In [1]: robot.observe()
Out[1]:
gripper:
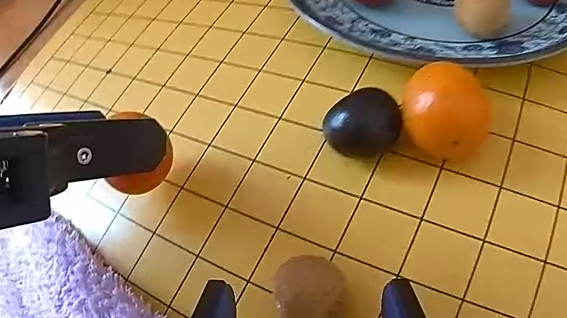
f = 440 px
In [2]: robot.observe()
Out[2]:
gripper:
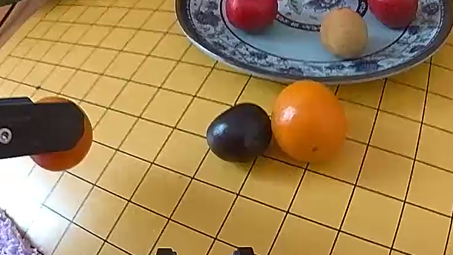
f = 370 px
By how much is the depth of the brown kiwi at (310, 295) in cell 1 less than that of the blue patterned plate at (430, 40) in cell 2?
1.7 inches.

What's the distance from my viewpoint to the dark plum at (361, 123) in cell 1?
5.9 inches.

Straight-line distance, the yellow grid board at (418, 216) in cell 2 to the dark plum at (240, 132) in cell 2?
3.3 inches.

